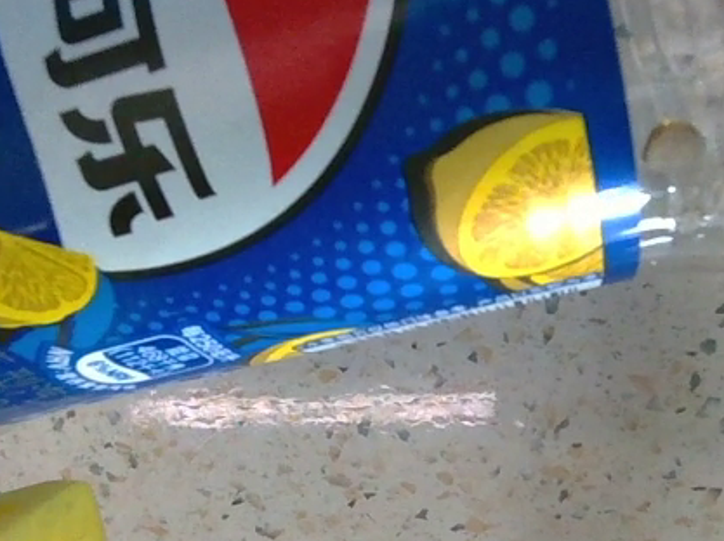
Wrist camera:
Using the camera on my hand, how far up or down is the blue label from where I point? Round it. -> Should be 6 cm up.
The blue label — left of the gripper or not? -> Yes.
